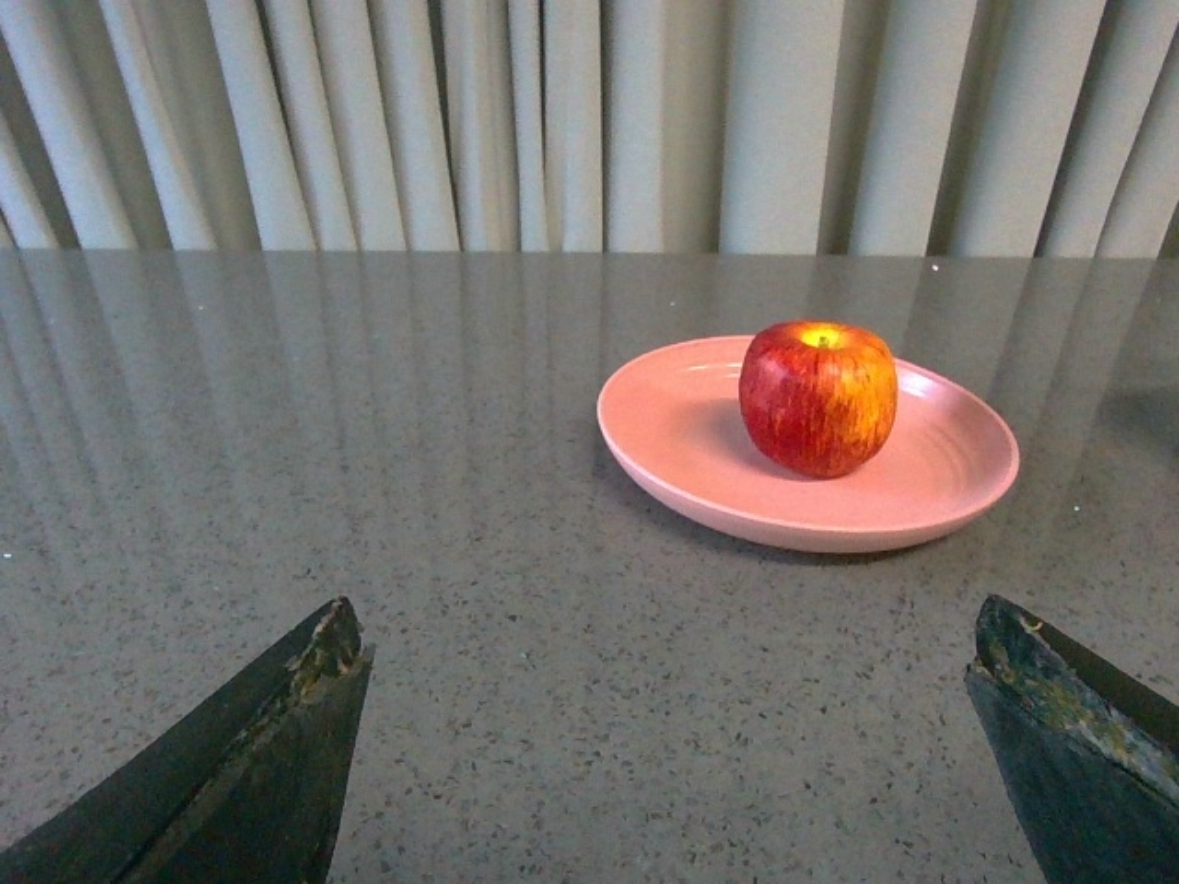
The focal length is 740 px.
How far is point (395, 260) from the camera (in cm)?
68.0
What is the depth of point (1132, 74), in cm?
61.4
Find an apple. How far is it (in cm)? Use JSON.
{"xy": [817, 387], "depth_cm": 31.0}
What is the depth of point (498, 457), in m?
0.370
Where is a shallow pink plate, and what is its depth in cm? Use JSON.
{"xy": [669, 415], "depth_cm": 39.3}
